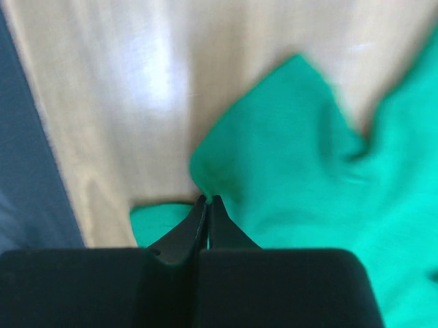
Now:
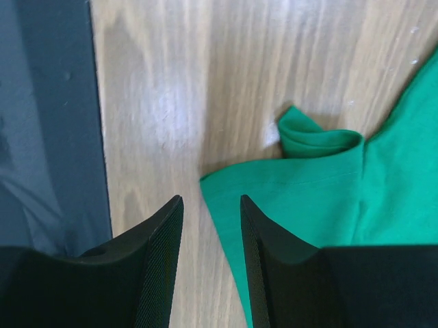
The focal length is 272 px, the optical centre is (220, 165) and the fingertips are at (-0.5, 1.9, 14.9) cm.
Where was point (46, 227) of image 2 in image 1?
[1, 226]
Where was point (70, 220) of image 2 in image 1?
[28, 216]
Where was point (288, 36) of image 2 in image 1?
out of view
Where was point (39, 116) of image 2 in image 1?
out of view
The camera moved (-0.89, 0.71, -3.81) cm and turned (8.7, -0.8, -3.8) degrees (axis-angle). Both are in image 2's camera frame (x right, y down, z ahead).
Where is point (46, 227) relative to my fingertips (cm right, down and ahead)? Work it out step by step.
In image 1: (1, 226)
Lens distortion: small
With the camera's turn undone = (1, 226) rotated by (-8.7, 0.8, 3.8) degrees = (-7, 255)
Disparity in x = -7 - 46 = -53 px
Pixels from centre = -7 - 220 = -227 px
Depth = (focal length · move right - pixels from centre · move ahead) / disparity = (272 · (-0.89) - (-227) · (-3.81)) / (-53) = (-242.08 - 864.87) / (-53) = -1106.95 / (-53) = 20.9 cm
Right of the camera ≈ -13.6 cm
Down from the camera ≈ 4.8 cm
Offset = (right, down, depth) - fingertips = (-13.6, 4.8, 20.9) - (-0.5, 1.9, 14.9) = (-13.1, 2.9, 6.0) cm
Is that point where the fingertips would close? no
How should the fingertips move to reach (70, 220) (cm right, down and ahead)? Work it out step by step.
In image 1: (28, 216)
Lens distortion: small
With the camera's turn undone = (28, 216) rotated by (-8.7, 0.8, 3.8) degrees = (22, 246)
Disparity in x = 22 - 70 = -48 px
Pixels from centre = 22 - 220 = -198 px
Depth = (focal length · move right - pixels from centre · move ahead) / disparity = (272 · (-0.89) - (-198) · (-3.81)) / (-48) = (-242.08 - 754.38) / (-48) = -996.46 / (-48) = 20.8 cm
Right of the camera = (x - centre x) · depth / focal length = (70 - 220) · 20.8 / 272 = -11.5 cm
Down from the camera = (y - centre y) · depth / focal length = (220 - 165) · 20.8 / 272 = 4.2 cm
Offset = (right, down, depth) - fingertips = (-11.5, 4.2, 20.8) - (-0.5, 1.9, 14.9) = (-11.0, 2.3, 5.9) cm
Is that point where the fingertips would close? no
